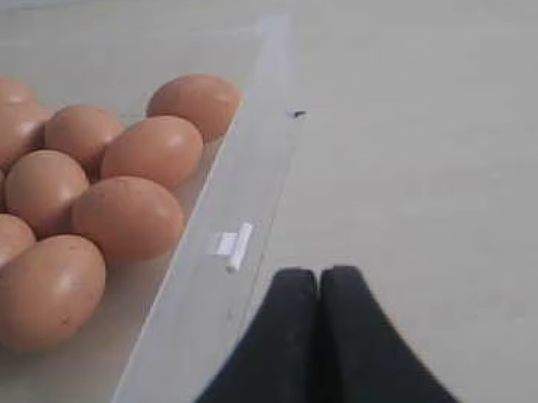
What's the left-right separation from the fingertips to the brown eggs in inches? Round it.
5 in left.
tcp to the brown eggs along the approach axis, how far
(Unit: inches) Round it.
10 in.
